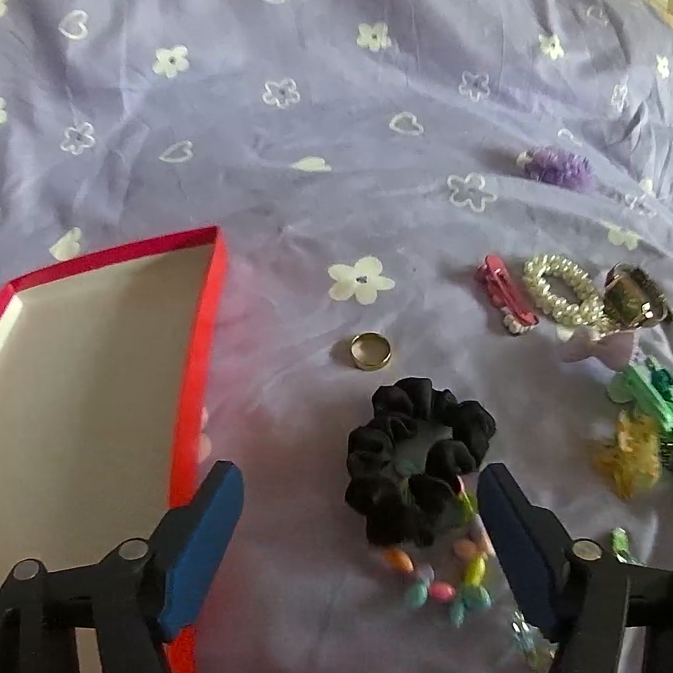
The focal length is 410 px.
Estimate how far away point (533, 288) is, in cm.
24.9
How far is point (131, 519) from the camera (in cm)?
16.0
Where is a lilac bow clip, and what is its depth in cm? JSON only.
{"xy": [615, 350], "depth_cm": 19.2}
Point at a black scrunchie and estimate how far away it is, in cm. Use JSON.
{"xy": [413, 511], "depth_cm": 14.4}
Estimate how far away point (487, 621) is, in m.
0.13
